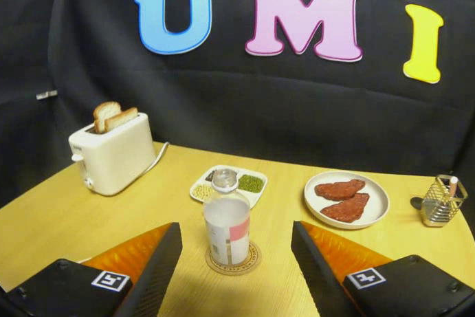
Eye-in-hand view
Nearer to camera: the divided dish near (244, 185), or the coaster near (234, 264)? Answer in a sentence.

Out of the divided dish near (244, 185) and the coaster near (234, 264), closest to the camera is the coaster.

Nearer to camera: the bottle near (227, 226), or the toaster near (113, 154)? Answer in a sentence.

Out of the bottle near (227, 226) and the toaster near (113, 154), closest to the camera is the bottle.

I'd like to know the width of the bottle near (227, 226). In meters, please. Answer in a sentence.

Width-wise, the bottle near (227, 226) comes in at 0.052 m.

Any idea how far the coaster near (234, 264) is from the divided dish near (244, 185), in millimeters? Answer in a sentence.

As the crow flies, the coaster near (234, 264) to the divided dish near (244, 185) is 227 mm.

